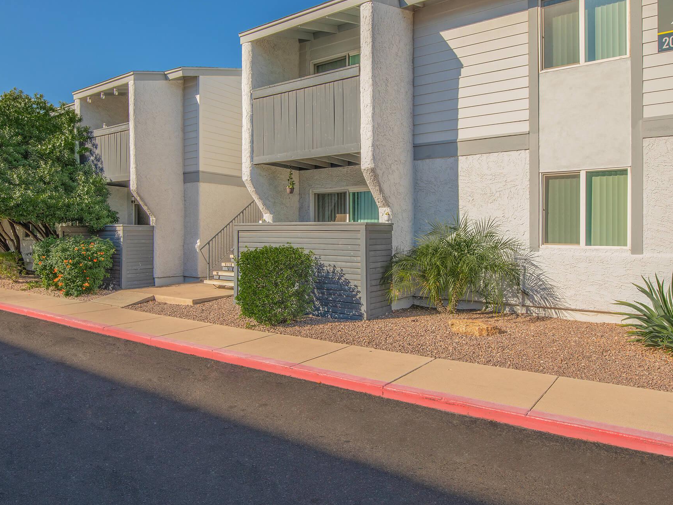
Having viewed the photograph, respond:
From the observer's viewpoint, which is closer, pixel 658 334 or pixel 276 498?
pixel 276 498

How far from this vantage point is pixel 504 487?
13.2 feet

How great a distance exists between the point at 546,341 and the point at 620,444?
347 centimetres

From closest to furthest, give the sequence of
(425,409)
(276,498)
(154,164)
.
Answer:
1. (276,498)
2. (425,409)
3. (154,164)

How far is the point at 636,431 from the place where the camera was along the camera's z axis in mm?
5047

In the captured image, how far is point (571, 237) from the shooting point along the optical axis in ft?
32.4

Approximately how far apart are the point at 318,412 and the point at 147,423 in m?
1.74

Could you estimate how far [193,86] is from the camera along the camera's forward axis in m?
14.8

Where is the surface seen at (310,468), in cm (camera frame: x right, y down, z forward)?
(-22, 173, 422)

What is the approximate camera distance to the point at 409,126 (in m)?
11.2

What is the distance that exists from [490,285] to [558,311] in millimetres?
1280

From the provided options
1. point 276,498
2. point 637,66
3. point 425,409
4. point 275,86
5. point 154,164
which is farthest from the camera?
point 154,164

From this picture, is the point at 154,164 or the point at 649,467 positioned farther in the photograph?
the point at 154,164

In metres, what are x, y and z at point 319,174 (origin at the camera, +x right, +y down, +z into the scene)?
(-0.48, -2.05, 13.37)

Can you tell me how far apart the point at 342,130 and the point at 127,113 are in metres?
10.4

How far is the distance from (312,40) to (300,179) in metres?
3.62

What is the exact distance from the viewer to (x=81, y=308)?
438 inches

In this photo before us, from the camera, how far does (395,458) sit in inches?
176

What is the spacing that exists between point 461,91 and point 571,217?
3.30 m

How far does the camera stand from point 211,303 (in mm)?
11754

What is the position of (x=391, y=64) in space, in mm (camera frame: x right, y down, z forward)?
(1109, -3840, 10512)

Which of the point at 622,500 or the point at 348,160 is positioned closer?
the point at 622,500

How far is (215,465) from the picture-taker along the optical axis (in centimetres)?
419
